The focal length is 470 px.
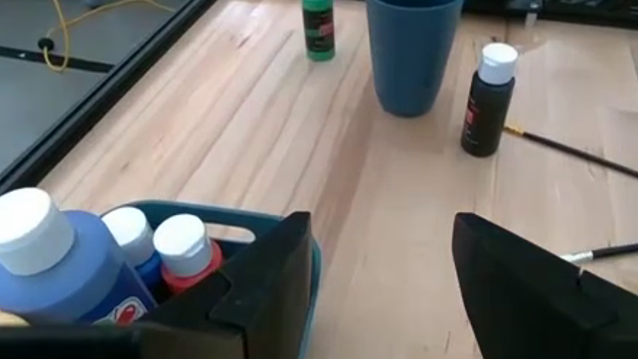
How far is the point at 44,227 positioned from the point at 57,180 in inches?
11.00

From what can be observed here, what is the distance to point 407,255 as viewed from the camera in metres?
0.35

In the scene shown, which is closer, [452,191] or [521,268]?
[521,268]

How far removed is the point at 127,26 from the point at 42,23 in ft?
1.48

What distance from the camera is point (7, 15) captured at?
2457 mm

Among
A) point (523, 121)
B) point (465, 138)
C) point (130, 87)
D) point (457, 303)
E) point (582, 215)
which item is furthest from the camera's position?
point (130, 87)

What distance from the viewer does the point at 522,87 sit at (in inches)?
18.61

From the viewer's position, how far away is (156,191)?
0.41 metres

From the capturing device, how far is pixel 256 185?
1.343 ft

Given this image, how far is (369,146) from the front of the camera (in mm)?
432

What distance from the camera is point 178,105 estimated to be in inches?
19.36

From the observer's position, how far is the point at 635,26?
0.53m

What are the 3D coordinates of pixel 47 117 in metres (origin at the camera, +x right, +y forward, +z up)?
(-1.057, 1.868, 0.245)

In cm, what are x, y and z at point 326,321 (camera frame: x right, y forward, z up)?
(0.5, 32.1, -9.5)

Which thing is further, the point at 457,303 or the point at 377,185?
the point at 377,185

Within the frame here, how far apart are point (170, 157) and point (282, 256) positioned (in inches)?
15.00

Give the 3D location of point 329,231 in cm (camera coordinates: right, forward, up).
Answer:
(0.8, 37.0, -4.0)

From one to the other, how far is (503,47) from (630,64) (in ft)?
0.78

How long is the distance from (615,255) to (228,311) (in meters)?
0.36

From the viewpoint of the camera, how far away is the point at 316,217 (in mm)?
381

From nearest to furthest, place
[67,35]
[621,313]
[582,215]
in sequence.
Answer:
[621,313] < [582,215] < [67,35]

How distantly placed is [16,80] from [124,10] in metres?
0.65

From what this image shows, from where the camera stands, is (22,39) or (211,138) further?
(22,39)
